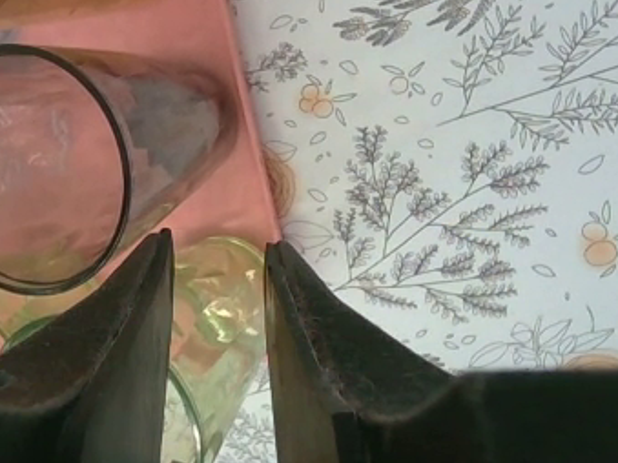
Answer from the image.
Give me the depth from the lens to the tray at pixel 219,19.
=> 13.1 inches
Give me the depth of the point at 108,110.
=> 8.3 inches
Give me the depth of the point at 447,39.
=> 12.5 inches
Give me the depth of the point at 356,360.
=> 3.4 inches
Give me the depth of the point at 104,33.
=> 13.7 inches
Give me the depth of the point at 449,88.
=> 12.7 inches
